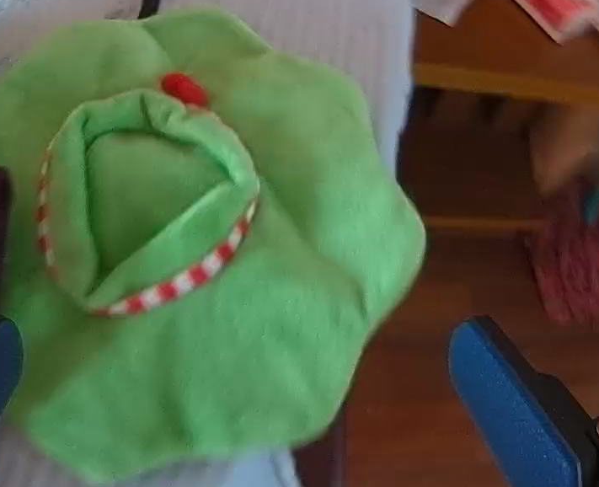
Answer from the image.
The surface at (511, 64) appears at a camera distance of 55.0 cm.
The surface at (467, 436) has a depth from the camera of 99.8 cm.
Comparing how far the surface at (310, 124) and the surface at (552, 174) are from the camera, the farther is the surface at (552, 174).
